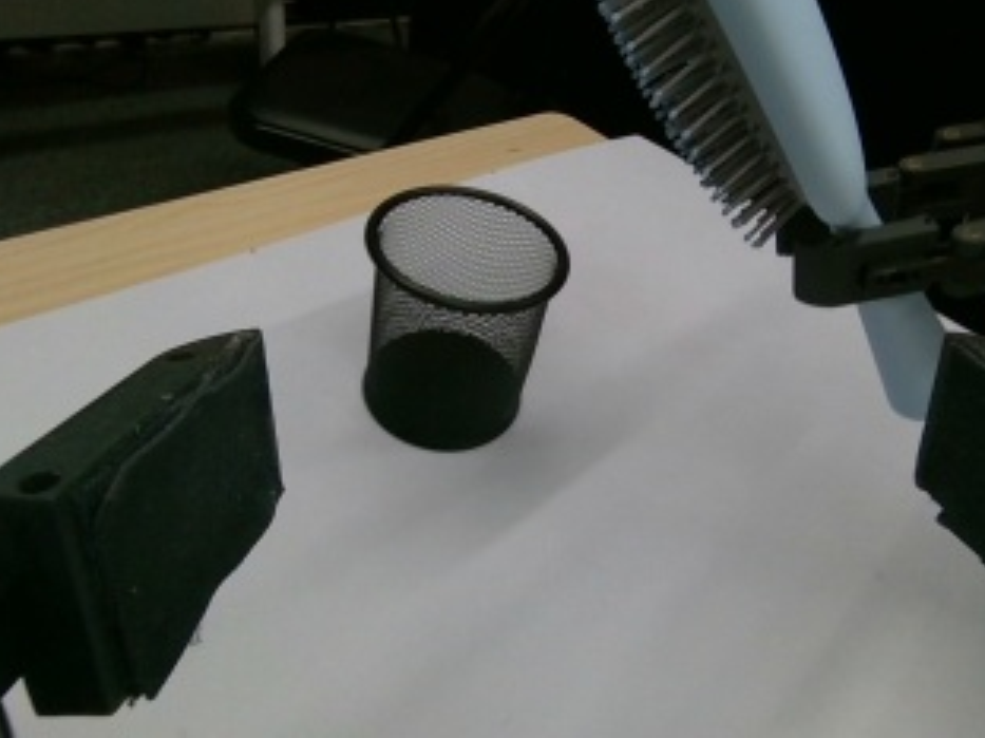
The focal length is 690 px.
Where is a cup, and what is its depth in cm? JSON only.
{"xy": [467, 254], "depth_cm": 35.2}
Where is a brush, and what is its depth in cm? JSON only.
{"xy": [723, 45], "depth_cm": 16.9}
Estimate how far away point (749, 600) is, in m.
0.319
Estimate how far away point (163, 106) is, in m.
1.732
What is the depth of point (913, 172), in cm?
22.3
